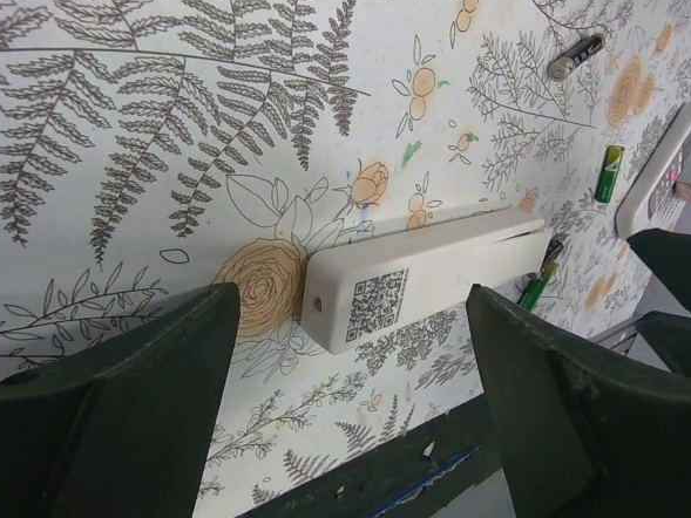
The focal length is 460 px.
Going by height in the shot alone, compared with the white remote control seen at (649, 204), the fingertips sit lower.
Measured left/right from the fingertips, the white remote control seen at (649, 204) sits 26.1cm right.
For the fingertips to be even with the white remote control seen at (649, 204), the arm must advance 20.5cm.
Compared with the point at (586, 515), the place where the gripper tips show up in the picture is higher.
